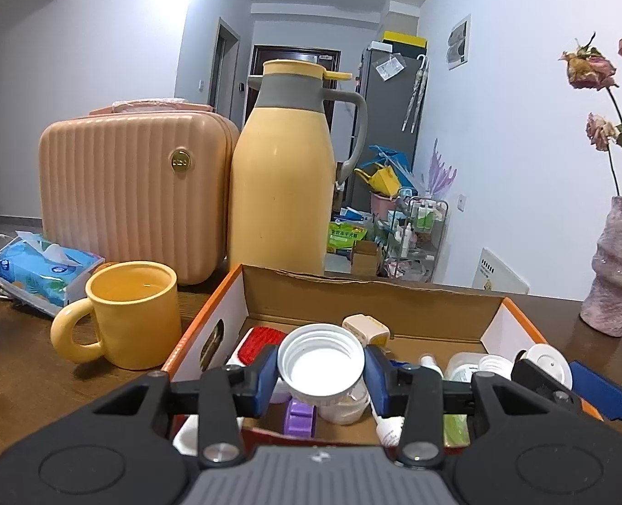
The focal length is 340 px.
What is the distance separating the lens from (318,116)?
41.1cm

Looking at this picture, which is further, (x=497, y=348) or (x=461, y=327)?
(x=461, y=327)

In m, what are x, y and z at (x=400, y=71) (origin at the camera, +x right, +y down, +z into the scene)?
(0.767, -1.593, 2.616)

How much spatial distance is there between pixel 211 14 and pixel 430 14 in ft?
6.676

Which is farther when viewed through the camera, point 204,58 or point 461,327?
point 204,58

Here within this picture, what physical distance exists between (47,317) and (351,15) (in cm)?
470.5

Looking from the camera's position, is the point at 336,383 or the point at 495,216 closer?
the point at 336,383

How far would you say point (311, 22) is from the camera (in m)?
3.900

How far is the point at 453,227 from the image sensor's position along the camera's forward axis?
72.76 inches

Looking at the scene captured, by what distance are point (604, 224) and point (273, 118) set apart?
3.007 ft

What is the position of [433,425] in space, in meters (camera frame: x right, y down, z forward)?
(0.028, 0.039, 0.067)

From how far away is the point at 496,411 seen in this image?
2.77 inches

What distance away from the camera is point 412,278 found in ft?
6.985

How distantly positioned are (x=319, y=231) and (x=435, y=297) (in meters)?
0.173

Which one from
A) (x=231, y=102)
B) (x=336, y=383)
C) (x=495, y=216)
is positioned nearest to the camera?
(x=336, y=383)

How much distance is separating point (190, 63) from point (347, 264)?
214.8cm

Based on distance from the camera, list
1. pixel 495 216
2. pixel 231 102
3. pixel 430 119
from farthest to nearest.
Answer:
pixel 231 102 > pixel 430 119 > pixel 495 216

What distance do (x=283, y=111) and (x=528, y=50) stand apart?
133.7cm

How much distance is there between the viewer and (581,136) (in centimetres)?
78.5

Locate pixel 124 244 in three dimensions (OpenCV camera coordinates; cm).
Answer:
(-25.7, -1.4, 42.3)

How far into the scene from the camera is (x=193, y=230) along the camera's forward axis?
16.43 inches

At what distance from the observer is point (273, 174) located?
1.314 ft

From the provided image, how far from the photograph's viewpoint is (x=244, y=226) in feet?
1.399
